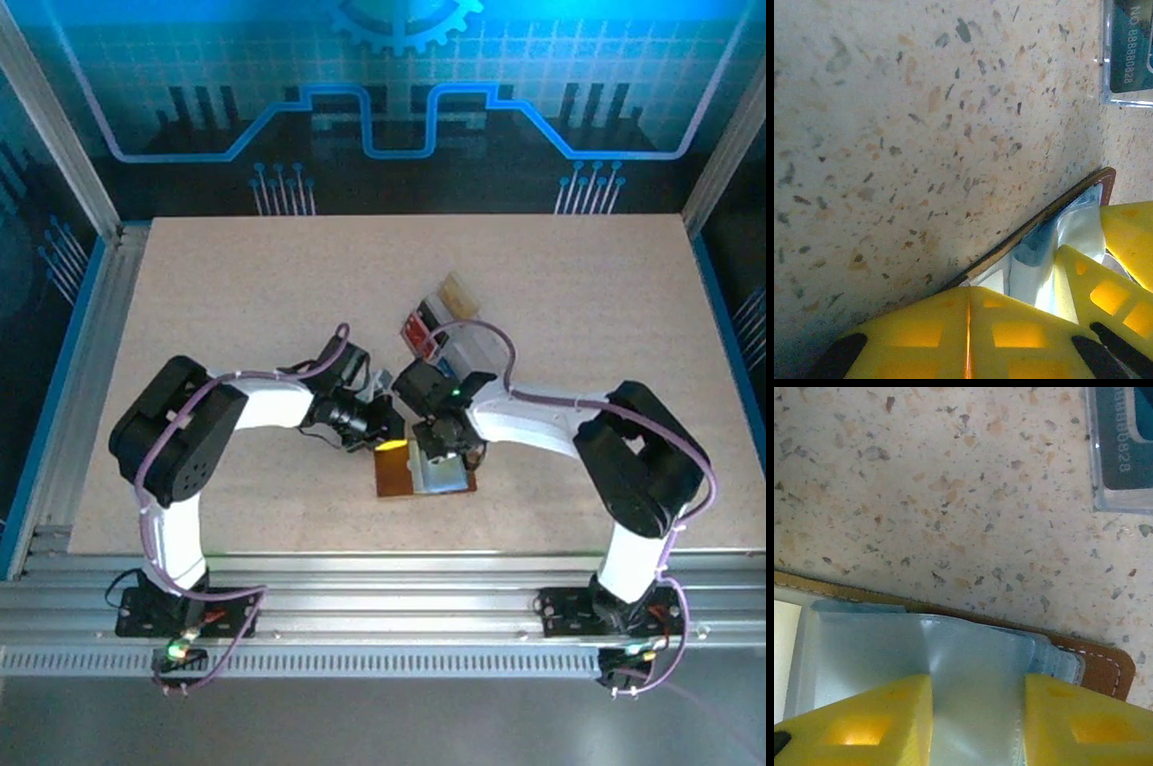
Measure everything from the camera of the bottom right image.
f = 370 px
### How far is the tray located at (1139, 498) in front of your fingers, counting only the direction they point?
About 0.9 cm.

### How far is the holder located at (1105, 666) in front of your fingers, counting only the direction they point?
About 0.9 cm.

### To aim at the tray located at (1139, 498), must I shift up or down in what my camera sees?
Up.

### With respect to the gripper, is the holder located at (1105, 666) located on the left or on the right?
Right.

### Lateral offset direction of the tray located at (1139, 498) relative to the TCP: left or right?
Right.

